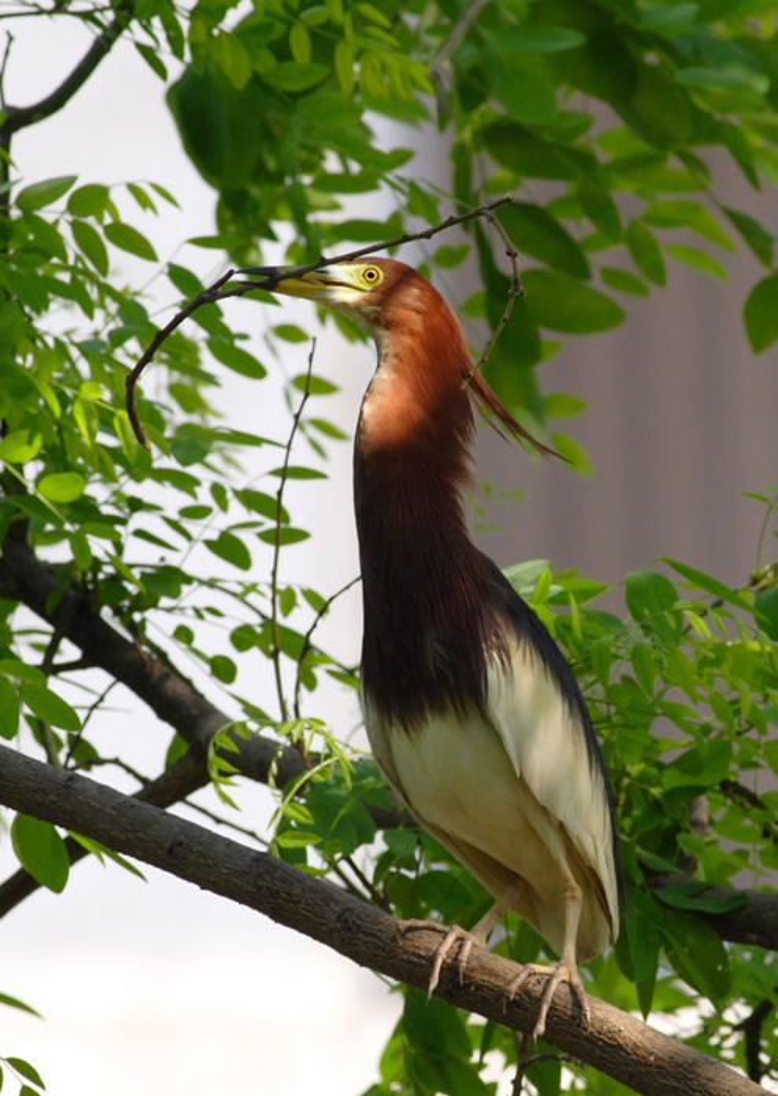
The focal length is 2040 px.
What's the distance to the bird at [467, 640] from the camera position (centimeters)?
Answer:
104.6
